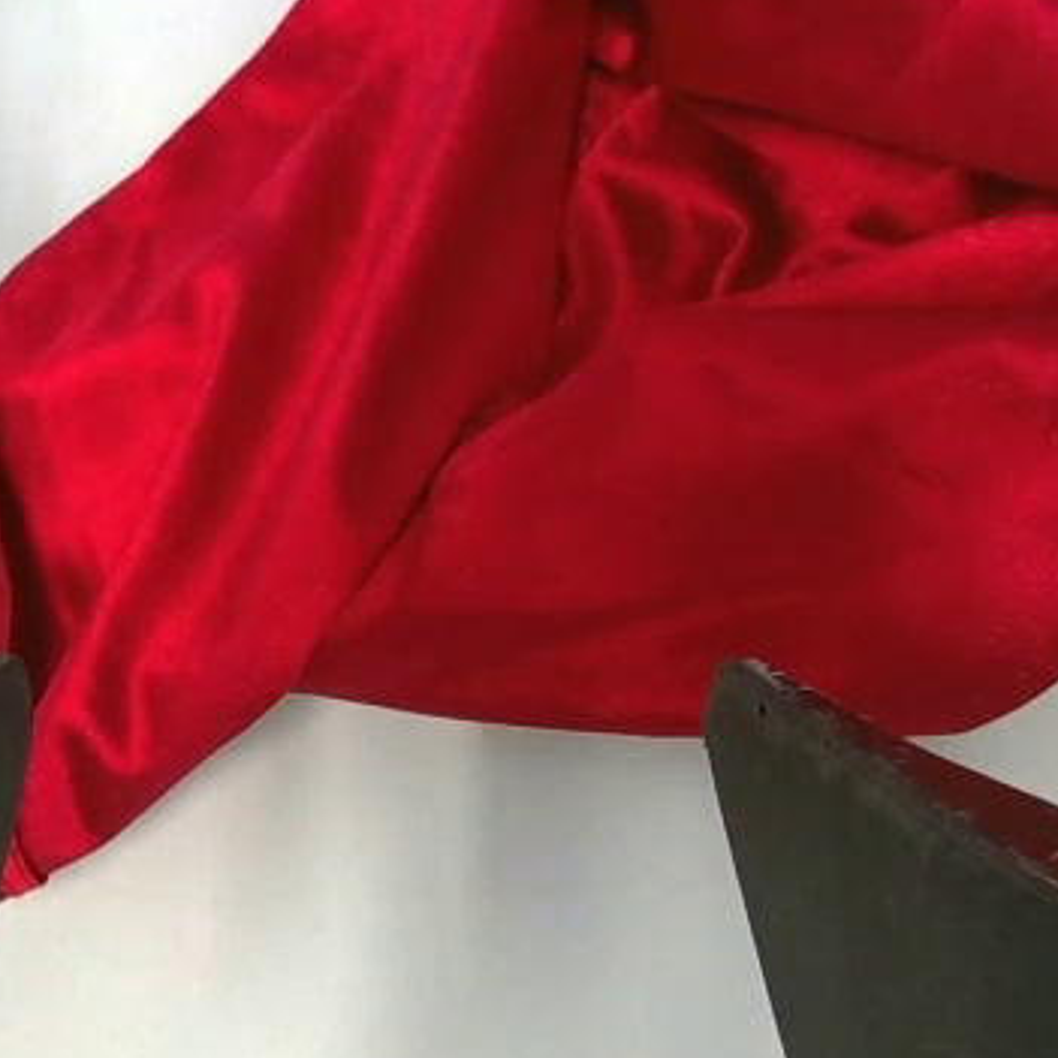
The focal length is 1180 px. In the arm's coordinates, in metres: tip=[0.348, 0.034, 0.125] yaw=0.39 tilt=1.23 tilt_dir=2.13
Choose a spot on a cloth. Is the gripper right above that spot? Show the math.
Cloth: pixel (733, 239)
Going straight down, the gripper lands at: (590, 771)
Gap right in the image ~ 0.041 m
Gap up in the image ~ 0.103 m
Image right, in the arm's axes = (cos(yaw), sin(yaw)) = (cos(0.39), sin(0.39)) = (0.925, 0.380)
Image up, in the arm's axes = (-sin(yaw), cos(yaw)) = (-0.380, 0.925)
Move = gap right * image right + gap up * image up = 0.041 * (0.925, 0.380) + 0.103 * (-0.380, 0.925) = (-0.001, 0.111) m
Target = tip + move = (0.348, 0.034) + (-0.001, 0.111) = (0.347, 0.145) m
Distance to move = sqrt((-0.001)**2 + 0.111**2) = 0.111 m
Lined up (within 0.02 m)? 0.111 >= 0.02, so no
